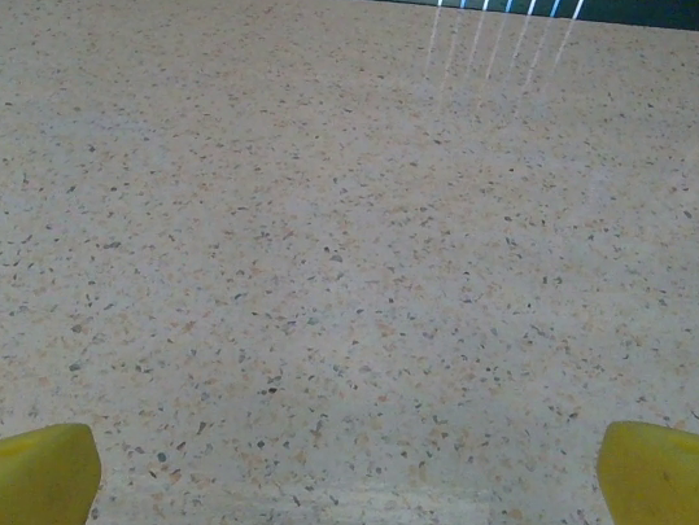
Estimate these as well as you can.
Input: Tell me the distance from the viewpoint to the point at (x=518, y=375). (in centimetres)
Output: Roughly 19.9 cm from the viewpoint.
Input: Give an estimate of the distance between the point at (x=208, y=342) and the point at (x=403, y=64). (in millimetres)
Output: It comes to 244 mm.
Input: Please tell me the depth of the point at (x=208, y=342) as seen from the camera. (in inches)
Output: About 7.8 in.
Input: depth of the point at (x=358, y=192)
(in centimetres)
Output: The camera is 26.1 cm from the point at (x=358, y=192).
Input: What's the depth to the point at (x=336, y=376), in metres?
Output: It's about 0.193 m away.
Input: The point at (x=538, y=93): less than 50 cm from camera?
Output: yes
